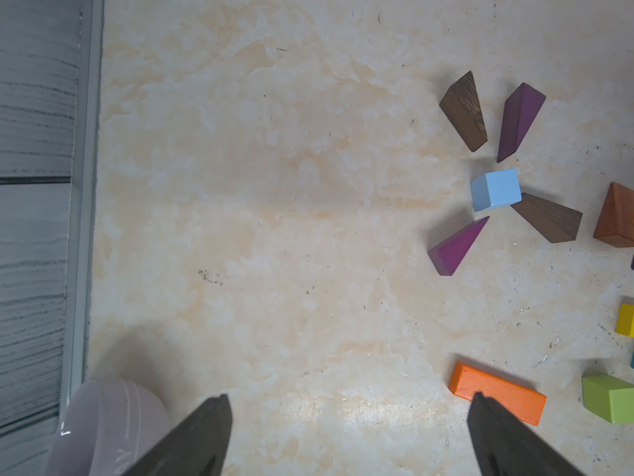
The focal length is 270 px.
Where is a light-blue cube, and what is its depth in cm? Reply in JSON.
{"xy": [496, 192], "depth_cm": 24.8}
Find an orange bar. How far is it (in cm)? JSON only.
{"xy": [520, 400], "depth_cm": 25.7}
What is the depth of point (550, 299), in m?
0.275
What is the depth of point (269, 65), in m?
0.274
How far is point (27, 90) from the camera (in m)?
0.265
